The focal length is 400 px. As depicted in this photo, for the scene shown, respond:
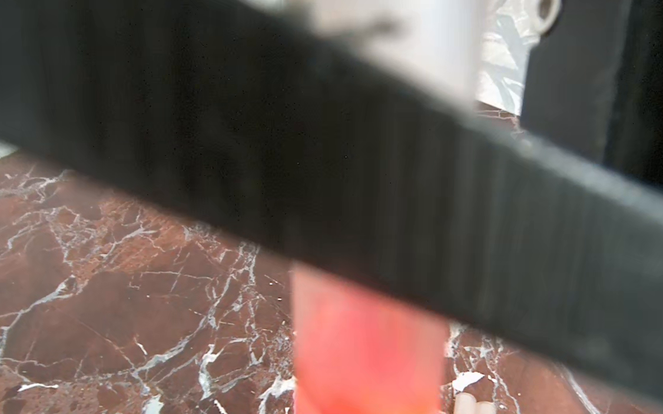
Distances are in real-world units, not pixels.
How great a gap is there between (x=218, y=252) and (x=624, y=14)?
38.9cm

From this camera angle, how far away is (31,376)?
315mm

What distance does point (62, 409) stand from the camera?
0.979 feet

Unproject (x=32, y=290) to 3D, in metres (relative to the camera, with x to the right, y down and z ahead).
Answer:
(-0.264, 0.071, 0.369)

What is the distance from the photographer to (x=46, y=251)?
1.307ft

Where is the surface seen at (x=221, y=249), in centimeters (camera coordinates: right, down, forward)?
(-10.8, 4.0, 40.3)

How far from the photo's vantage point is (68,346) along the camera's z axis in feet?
1.09

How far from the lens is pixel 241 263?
39.1cm

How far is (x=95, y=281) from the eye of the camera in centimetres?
37.6

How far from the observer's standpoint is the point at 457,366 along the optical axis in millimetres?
317

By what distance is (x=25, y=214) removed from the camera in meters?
0.43

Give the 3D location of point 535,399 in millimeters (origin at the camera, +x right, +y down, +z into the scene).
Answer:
(163, 143, 298)

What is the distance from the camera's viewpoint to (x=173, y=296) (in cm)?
36.5

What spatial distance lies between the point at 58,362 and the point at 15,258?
0.13m

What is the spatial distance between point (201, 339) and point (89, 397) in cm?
8.4

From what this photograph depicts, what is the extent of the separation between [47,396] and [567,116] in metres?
0.38

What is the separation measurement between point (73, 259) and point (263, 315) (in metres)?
0.19
